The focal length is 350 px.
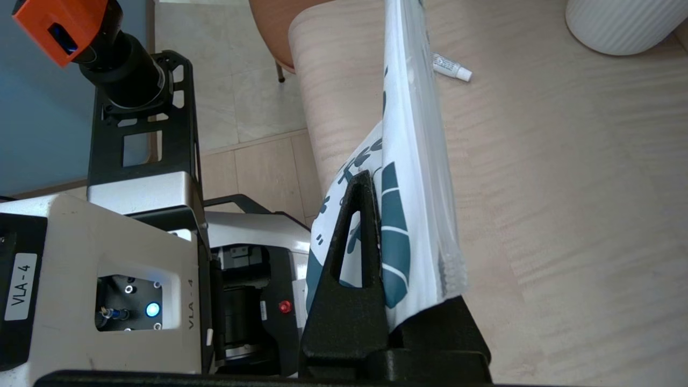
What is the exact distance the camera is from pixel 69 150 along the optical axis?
1141 mm

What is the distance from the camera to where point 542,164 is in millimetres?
301

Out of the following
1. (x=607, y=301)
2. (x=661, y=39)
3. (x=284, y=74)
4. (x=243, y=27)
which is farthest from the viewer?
(x=243, y=27)

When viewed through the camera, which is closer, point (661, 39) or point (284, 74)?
point (661, 39)

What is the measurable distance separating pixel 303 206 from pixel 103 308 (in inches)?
31.60

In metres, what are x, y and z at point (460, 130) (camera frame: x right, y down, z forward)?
(0.101, -0.058, 0.318)

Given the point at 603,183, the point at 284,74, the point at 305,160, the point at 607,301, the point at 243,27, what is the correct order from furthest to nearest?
the point at 243,27 > the point at 284,74 > the point at 305,160 > the point at 603,183 > the point at 607,301

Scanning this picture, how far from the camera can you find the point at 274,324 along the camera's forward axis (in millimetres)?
795

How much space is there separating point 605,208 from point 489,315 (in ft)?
0.44

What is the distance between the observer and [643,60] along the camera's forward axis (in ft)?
1.09

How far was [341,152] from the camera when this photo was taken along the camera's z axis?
12.57 inches

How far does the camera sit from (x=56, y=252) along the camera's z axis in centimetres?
24.0

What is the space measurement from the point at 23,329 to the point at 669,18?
0.54 m

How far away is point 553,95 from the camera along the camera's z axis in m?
0.33

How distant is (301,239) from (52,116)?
0.83 metres

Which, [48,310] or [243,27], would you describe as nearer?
[48,310]

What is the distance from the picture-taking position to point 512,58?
0.34 meters

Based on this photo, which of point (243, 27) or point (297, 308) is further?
point (243, 27)

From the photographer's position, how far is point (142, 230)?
1.158ft

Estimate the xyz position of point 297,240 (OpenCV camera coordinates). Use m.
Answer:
(-0.130, 0.115, 0.858)

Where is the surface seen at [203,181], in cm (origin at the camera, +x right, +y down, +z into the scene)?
(-55.2, -4.8, 130.0)

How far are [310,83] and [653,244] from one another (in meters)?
0.33

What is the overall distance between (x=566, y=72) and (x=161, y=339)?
0.49 m
